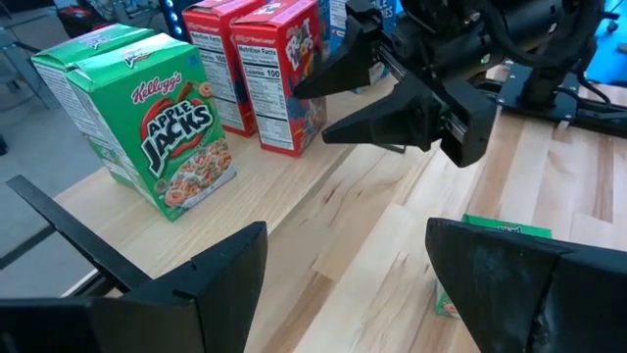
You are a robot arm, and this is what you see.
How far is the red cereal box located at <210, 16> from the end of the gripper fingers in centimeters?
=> 23.4
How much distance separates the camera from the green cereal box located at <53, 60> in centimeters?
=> 21.4
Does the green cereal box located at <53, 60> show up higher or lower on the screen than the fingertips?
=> higher
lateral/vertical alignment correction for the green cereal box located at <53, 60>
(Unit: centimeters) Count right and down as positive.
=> -19.0, -5.9
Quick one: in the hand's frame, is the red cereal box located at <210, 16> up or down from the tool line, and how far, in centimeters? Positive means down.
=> -9.3
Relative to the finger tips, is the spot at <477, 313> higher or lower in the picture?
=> lower
